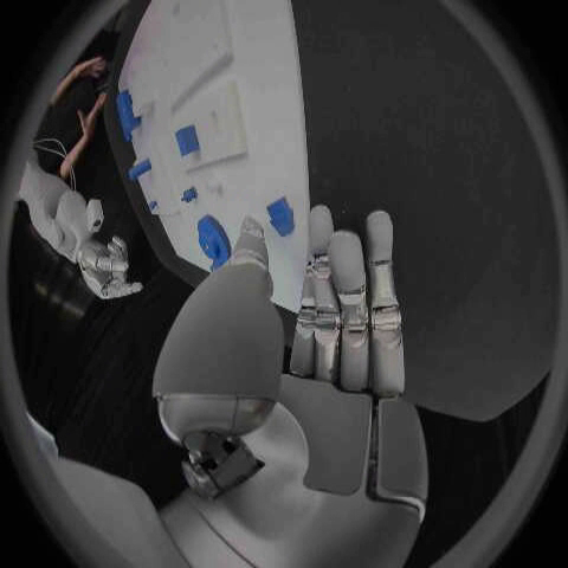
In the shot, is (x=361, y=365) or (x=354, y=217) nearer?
(x=361, y=365)

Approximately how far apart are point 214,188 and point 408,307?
0.229 meters

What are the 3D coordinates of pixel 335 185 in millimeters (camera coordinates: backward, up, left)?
(-113, 60, -37)

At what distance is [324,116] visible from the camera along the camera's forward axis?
87mm

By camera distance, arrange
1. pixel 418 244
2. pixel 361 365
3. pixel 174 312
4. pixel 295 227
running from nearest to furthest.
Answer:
pixel 361 365, pixel 418 244, pixel 295 227, pixel 174 312

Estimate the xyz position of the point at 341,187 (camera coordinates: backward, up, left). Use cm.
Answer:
(-11.1, 5.8, -4.2)

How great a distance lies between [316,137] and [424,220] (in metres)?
0.092

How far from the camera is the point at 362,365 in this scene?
78 millimetres

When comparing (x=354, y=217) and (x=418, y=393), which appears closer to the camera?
(x=354, y=217)

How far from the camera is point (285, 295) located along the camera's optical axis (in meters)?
0.220

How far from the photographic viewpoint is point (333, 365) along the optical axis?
0.277 ft

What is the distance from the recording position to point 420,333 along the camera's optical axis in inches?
5.60

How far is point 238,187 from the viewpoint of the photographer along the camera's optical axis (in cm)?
15.2

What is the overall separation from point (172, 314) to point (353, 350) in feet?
3.825

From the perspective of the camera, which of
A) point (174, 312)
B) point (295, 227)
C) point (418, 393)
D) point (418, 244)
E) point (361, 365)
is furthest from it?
point (174, 312)

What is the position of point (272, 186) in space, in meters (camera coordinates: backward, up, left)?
(-0.135, 0.069, 0.012)

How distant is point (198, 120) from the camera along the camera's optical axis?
0.371ft

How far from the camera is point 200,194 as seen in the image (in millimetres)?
186

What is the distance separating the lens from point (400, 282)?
12.8 centimetres

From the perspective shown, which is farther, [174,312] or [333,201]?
[174,312]

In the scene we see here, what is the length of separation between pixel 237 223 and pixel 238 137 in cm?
8.5

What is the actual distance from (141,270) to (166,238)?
1.165m

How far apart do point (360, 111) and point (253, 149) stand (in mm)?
87
